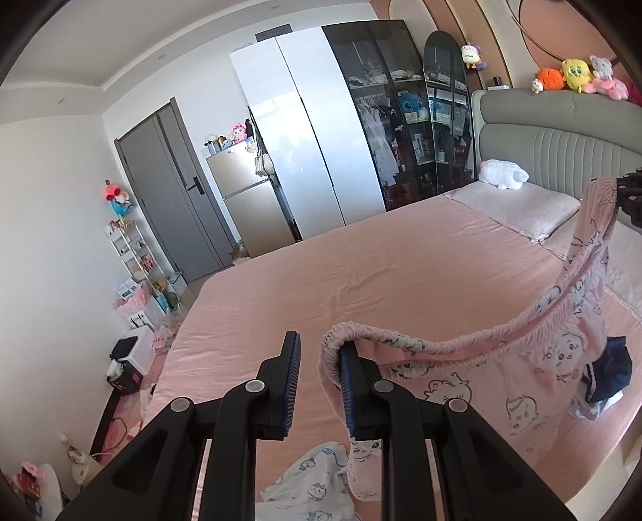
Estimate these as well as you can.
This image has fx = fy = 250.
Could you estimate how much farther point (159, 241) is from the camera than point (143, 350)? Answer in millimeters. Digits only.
980
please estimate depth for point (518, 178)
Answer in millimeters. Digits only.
891
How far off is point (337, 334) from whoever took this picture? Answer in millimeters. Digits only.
107
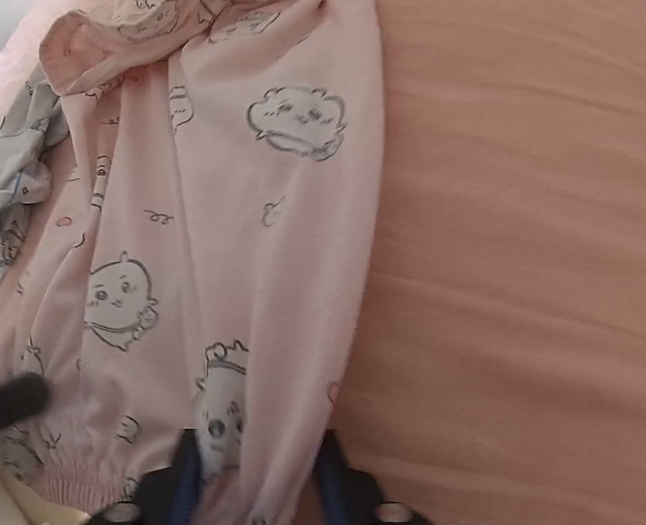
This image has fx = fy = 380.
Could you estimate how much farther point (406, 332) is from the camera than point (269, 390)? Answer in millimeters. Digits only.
24
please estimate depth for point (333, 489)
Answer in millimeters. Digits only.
83
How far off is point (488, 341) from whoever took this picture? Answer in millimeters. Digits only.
118
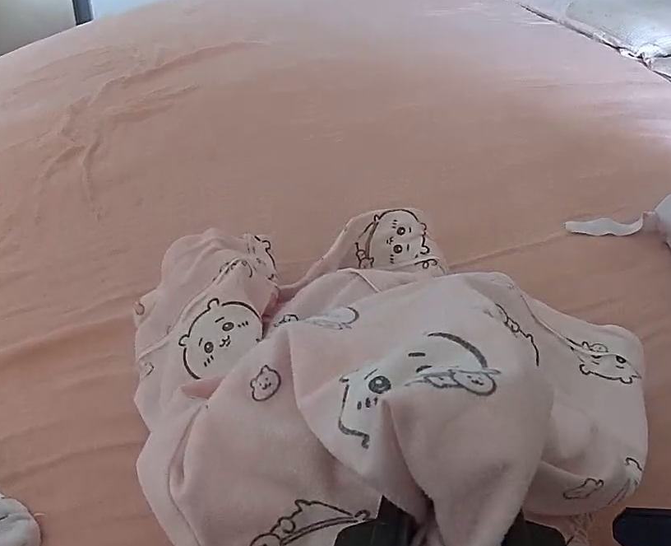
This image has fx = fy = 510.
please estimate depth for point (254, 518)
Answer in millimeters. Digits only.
124
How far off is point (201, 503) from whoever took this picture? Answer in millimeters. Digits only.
130
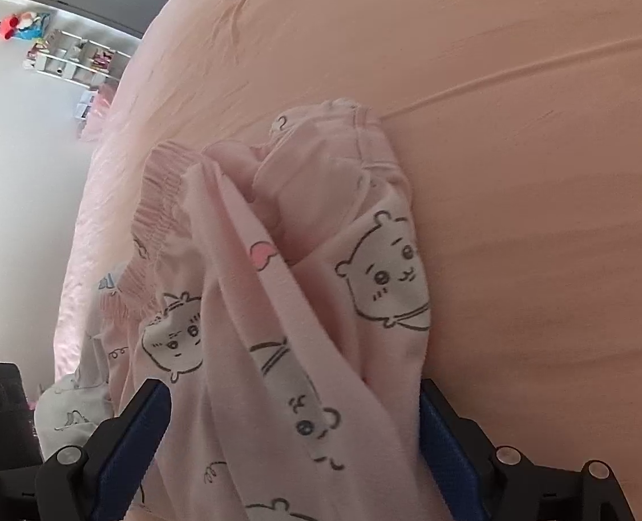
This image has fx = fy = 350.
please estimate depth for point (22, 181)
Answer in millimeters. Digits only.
1496
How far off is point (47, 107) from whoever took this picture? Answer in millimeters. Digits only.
1616
